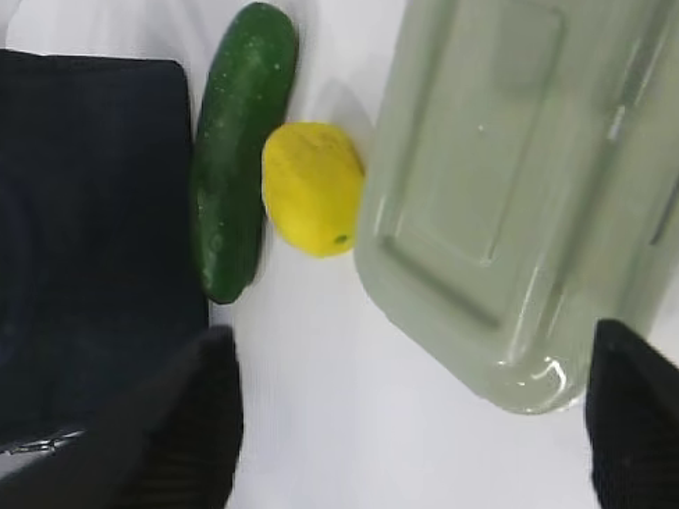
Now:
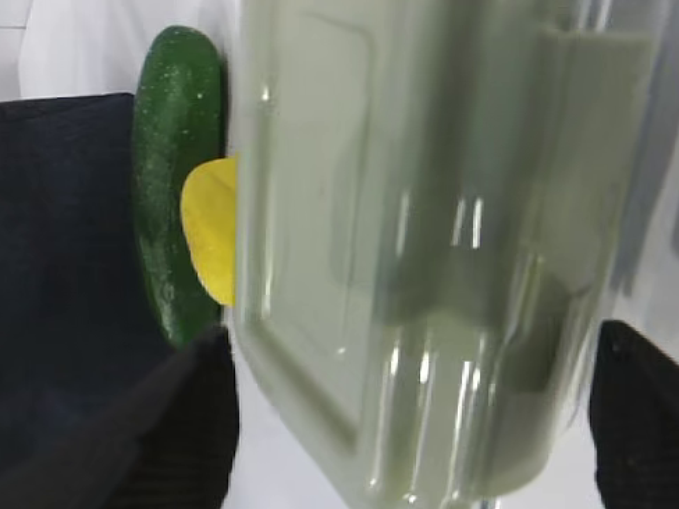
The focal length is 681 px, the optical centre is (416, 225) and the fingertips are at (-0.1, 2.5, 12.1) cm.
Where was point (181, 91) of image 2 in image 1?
[262, 60]
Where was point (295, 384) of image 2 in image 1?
[432, 290]
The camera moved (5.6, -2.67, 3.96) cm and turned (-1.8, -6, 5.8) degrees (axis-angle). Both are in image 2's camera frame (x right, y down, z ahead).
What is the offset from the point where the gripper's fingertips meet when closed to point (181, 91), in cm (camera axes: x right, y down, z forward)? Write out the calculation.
Match in image 1: (262, 60)
Lens distortion: small
Without the rotation = (262, 60) rotated by (1.8, 6, -5.8) degrees = (318, 53)
Parallax in x = 318 - 181 = 137 px
Pixels from centre = 318 - 416 = -98 px
Depth = (focal length × move right - pixels from centre × move ahead) / parallax = (681 × 5.6 - (-98) × 3.96) / 137 = (3813.6 - (-388.08)) / 137 = 4201.68 / 137 = 30.7 cm
Right of the camera = (x - centre x) × depth / focal length = (181 - 416) × 30.7 / 681 = -10.6 cm
Down from the camera = (y - centre y) × depth / focal length = (91 - 225) × 30.7 / 681 = -6.0 cm
From the fingertips = (right, down, depth) - fingertips = (-10.6, -6.0, 30.7) - (-0.1, 2.5, 12.1) = (-10.5, -8.5, 18.6) cm
Between the fingers? no
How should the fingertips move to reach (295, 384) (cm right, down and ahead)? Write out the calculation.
Match in image 1: (432, 290)
Lens distortion: small
Without the rotation = (432, 290) rotated by (1.8, 6, -5.8) degrees = (509, 263)
Parallax in x = 509 - 295 = 214 px
Pixels from centre = 509 - 416 = 93 px
Depth = (focal length × move right - pixels from centre × move ahead) / parallax = (681 × 5.6 - 93 × 3.96) / 214 = (3813.6 - 368.28) / 214 = 3445.32 / 214 = 16.1 cm
Right of the camera = (x - centre x) × depth / focal length = (295 - 416) × 16.1 / 681 = -2.9 cm
Down from the camera = (y - centre y) × depth / focal length = (384 - 225) × 16.1 / 681 = 3.8 cm
From the fingertips = (right, down, depth) - fingertips = (-2.9, 3.8, 16.1) - (-0.1, 2.5, 12.1) = (-2.8, 1.3, 4.0) cm
Between the fingers? no
